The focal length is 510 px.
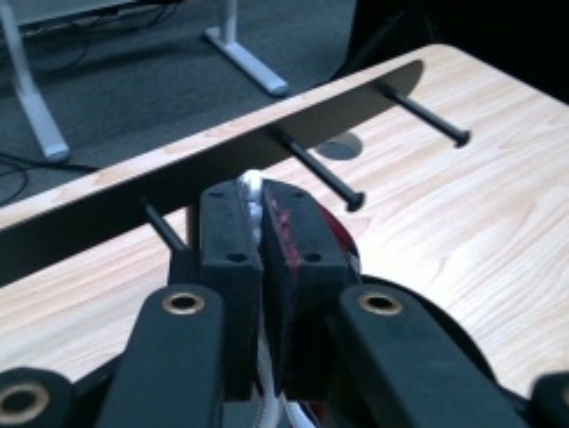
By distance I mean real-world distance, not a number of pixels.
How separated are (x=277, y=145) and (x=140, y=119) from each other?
4.686 feet

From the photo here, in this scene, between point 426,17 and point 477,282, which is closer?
point 477,282

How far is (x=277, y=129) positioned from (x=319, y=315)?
0.128 m

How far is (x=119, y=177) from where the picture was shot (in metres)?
0.437

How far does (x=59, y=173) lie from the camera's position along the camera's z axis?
1.323 meters

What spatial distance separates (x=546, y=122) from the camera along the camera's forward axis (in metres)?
0.560

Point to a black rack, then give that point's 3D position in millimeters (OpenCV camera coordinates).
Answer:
[94,215], at (-62, 0, 157)

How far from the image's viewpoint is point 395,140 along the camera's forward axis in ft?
1.689

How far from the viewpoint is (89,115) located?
1518 mm

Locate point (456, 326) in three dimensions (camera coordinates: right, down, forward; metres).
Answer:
(0.105, 0.070, 0.338)

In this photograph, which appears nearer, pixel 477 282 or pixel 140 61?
pixel 477 282

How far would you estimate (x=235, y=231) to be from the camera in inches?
3.48

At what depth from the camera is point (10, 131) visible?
1.421 metres

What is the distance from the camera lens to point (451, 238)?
1.416 feet

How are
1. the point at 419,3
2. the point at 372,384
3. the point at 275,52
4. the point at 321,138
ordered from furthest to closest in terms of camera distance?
the point at 275,52 → the point at 419,3 → the point at 321,138 → the point at 372,384

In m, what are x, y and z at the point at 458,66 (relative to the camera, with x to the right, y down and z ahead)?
(0.200, -0.174, 0.623)

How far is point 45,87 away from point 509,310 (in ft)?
5.337

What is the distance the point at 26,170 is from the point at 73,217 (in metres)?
1.343

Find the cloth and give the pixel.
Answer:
(349,233)
